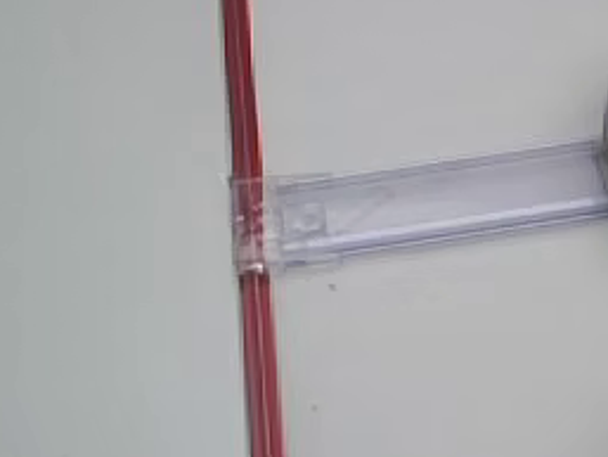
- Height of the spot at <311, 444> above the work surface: 0.0 cm
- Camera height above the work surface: 33.1 cm
